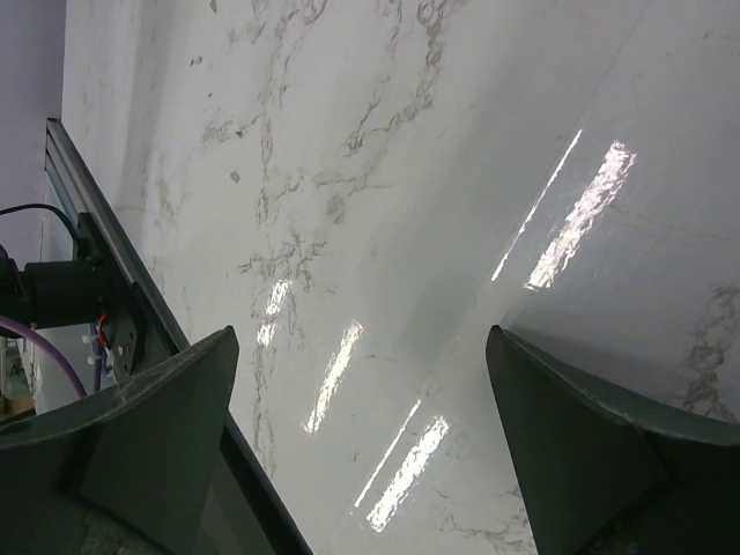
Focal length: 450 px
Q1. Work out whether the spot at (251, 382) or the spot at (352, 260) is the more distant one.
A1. Between the spot at (352, 260) and the spot at (251, 382), the one that lies farther from the camera is the spot at (251, 382).

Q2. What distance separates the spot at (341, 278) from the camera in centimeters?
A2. In this image, the depth of the spot at (341, 278) is roughly 20.7 cm.

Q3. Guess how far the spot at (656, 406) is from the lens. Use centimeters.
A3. In this image, the depth of the spot at (656, 406) is roughly 8.4 cm.

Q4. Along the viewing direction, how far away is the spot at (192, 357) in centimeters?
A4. The depth at the spot at (192, 357) is 11.5 cm.

